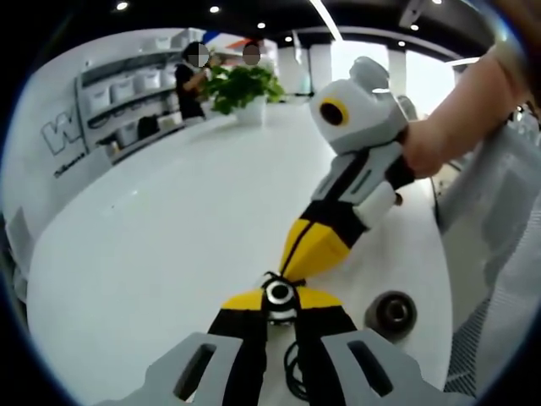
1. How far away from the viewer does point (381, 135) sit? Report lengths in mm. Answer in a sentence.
The estimated depth of point (381, 135) from the camera is 120 mm.
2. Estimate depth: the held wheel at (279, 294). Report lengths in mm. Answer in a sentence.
From the viewpoint of this photo, the held wheel at (279, 294) is 124 mm away.
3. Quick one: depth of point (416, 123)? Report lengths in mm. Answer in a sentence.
Point (416, 123) is at a depth of 122 mm.
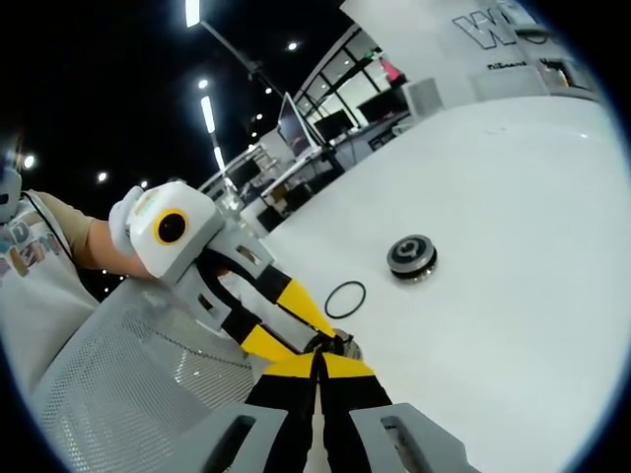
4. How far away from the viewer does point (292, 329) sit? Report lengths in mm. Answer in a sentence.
The estimated depth of point (292, 329) from the camera is 202 mm.
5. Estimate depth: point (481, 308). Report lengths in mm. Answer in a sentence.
From the viewpoint of this photo, point (481, 308) is 100 mm away.
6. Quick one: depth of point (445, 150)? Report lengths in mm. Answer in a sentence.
Point (445, 150) is at a depth of 332 mm.
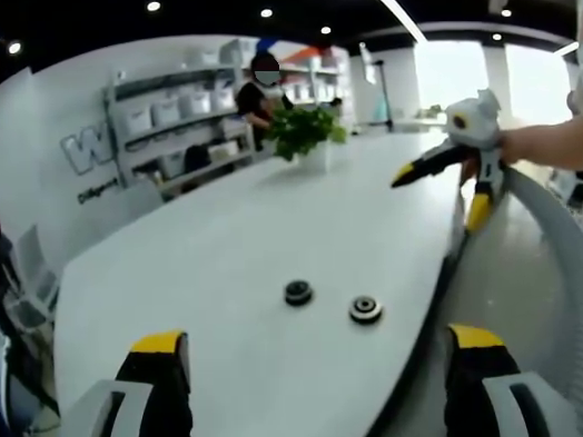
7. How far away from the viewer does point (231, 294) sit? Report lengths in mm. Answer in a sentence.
The estimated depth of point (231, 294) from the camera is 385 mm.
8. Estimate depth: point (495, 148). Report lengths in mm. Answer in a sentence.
From the viewpoint of this photo, point (495, 148) is 218 mm away.
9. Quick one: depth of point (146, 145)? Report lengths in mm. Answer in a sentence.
Point (146, 145) is at a depth of 2209 mm.
